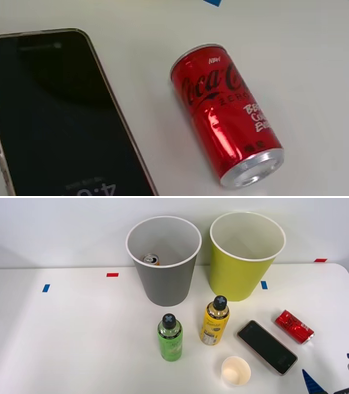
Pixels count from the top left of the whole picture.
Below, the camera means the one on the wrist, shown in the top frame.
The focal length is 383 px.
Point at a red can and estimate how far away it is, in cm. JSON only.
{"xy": [226, 115], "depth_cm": 27.2}
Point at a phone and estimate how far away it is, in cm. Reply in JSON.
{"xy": [62, 136], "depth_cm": 23.8}
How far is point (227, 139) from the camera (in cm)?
26.8
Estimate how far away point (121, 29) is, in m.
0.355
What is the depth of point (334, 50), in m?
0.437
